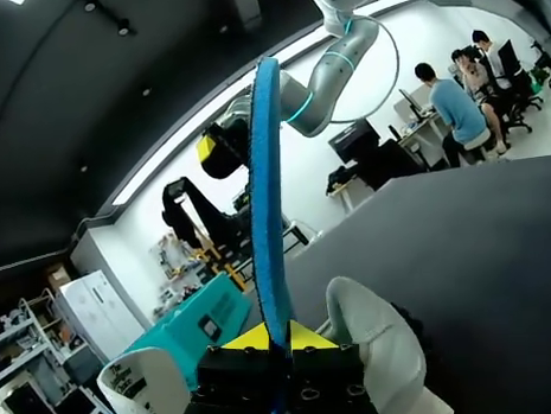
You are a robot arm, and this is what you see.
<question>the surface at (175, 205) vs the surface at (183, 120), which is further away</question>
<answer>the surface at (183, 120)</answer>
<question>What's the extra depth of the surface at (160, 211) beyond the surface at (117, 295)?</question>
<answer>66 centimetres</answer>
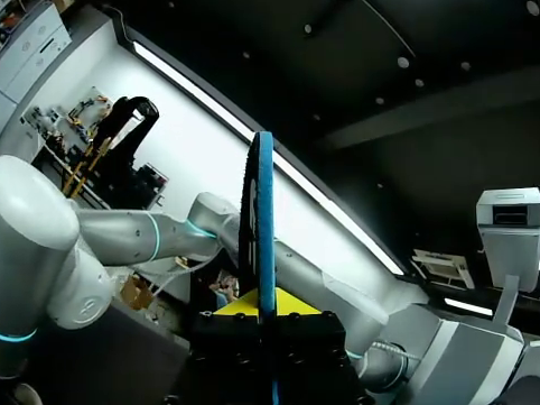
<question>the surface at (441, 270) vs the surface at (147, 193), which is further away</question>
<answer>the surface at (441, 270)</answer>
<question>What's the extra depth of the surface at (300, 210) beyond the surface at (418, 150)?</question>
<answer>125 centimetres</answer>
